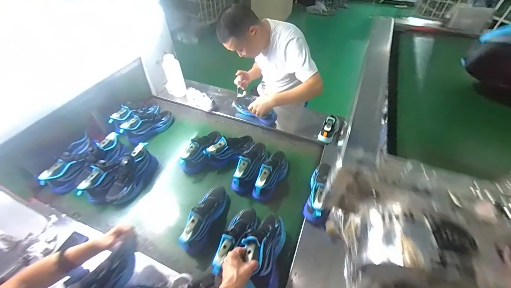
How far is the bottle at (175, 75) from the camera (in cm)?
133.6
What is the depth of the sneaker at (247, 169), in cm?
102.9
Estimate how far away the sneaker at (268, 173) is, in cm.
99.4
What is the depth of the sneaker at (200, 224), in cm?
86.9
